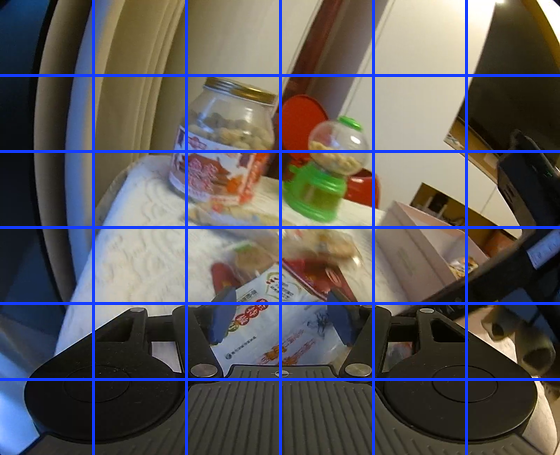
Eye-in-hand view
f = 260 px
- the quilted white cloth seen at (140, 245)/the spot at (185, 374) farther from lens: quilted white cloth seen at (140, 245)
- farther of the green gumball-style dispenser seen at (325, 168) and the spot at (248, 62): spot at (248, 62)
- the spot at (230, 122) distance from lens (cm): 26
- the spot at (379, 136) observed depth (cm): 77
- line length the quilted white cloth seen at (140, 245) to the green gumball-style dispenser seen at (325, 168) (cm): 25
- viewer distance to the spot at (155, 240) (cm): 21
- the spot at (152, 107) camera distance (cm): 38
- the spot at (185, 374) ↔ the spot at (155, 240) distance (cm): 18
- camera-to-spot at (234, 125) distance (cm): 26
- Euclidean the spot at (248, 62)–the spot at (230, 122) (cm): 32
